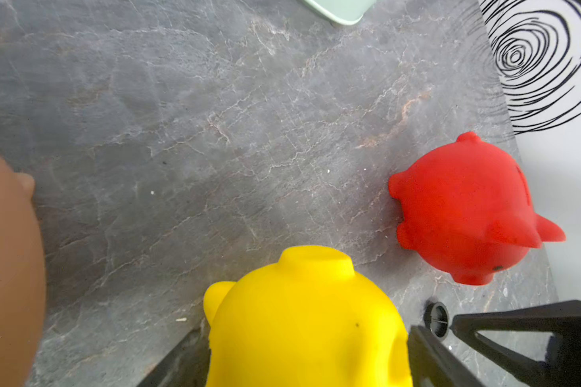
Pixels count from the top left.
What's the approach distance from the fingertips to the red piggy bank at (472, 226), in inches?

4.3 in

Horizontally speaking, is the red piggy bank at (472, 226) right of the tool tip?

yes

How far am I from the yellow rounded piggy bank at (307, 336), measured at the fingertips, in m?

0.001 m

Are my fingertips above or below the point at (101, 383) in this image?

above

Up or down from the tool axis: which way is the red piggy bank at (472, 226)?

down

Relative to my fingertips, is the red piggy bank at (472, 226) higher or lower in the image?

higher

